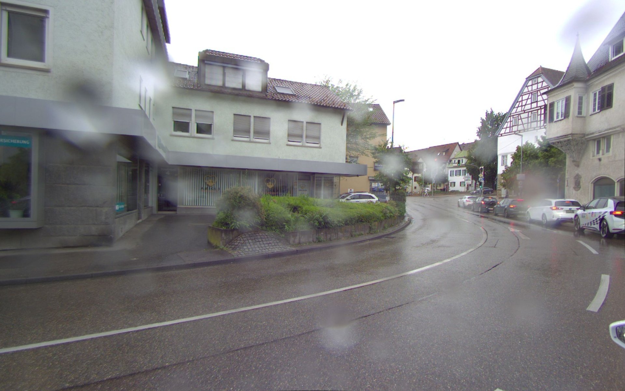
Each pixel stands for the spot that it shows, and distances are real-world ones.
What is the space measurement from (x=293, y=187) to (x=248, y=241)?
37.4 feet

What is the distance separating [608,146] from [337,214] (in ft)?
65.3

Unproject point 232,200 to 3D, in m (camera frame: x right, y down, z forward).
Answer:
(-2.45, 0.09, 9.51)

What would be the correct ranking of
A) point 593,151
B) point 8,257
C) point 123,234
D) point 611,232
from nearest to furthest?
1. point 8,257
2. point 123,234
3. point 611,232
4. point 593,151

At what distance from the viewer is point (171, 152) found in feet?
54.8

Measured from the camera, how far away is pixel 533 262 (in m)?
7.58

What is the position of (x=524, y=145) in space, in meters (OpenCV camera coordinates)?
(27.50, -6.56, 42.04)

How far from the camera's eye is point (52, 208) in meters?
8.25

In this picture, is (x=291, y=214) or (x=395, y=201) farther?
(x=395, y=201)

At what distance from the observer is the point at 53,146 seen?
324 inches

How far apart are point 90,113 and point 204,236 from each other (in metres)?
4.34

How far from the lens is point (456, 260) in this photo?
25.3 feet

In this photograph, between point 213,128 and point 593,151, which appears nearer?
point 213,128

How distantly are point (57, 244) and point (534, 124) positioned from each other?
57.7 m

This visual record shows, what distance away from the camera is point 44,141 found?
8.16 metres

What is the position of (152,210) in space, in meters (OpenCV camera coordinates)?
(-8.69, 0.64, 17.13)

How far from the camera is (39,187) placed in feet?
26.6

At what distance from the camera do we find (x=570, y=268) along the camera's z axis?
681cm

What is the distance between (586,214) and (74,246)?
60.5 feet

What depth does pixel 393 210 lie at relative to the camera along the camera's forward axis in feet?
56.2

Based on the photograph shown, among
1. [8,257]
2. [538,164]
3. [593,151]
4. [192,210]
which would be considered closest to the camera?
[8,257]

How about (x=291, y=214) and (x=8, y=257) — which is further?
(x=291, y=214)

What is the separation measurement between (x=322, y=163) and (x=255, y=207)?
33.9 ft
